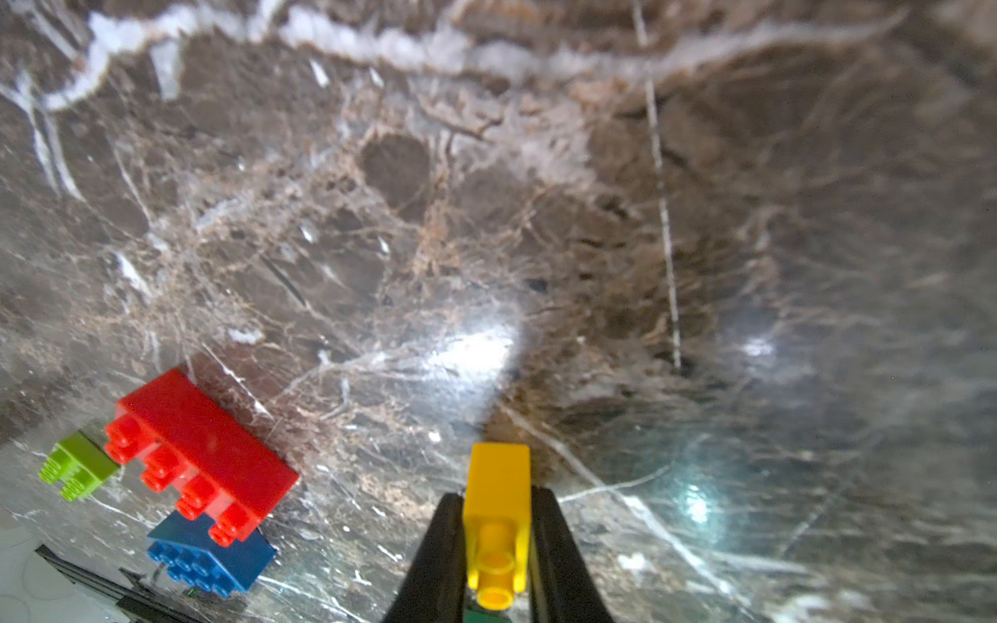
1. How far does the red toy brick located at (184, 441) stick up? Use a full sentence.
In this pose, the height of the red toy brick located at (184, 441) is 2.4 centimeters.
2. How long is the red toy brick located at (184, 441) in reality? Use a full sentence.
The physical length of the red toy brick located at (184, 441) comes to roughly 6.4 centimeters.
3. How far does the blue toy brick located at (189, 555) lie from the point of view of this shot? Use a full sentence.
The distance from the camera to the blue toy brick located at (189, 555) is 17.8 centimeters.
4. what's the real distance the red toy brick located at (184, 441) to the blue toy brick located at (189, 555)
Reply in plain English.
Straight-line distance, the red toy brick located at (184, 441) to the blue toy brick located at (189, 555): 9.6 centimeters.
